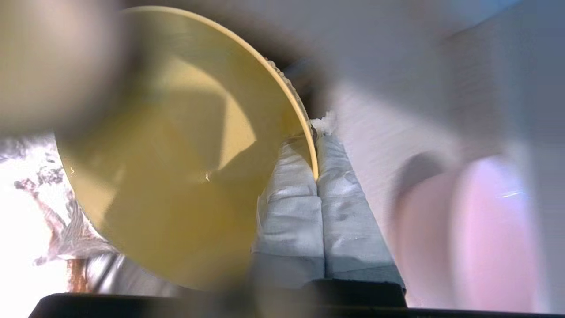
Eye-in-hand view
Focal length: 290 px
(1) What's the z-distance of pixel (36, 290) from the camera?
Options: 0.393 m | 0.247 m | 0.627 m
Solution: 0.247 m
